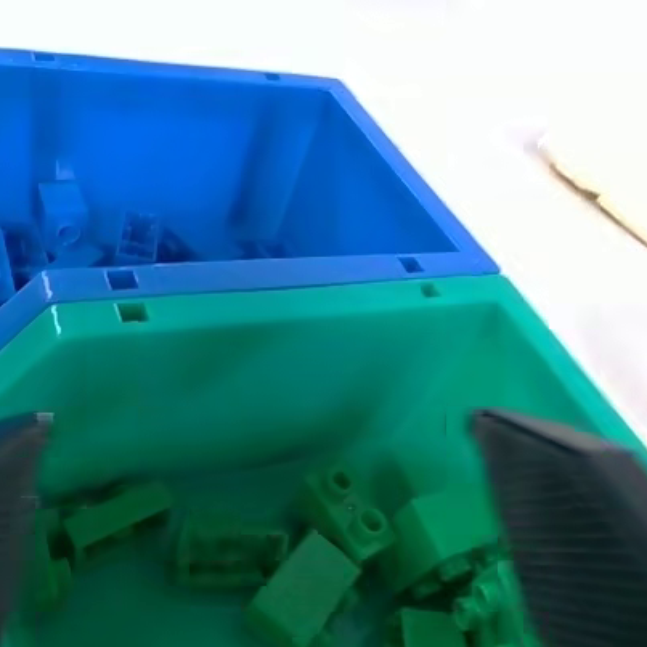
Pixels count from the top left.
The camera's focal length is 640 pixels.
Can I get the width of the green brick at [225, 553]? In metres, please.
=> 0.020
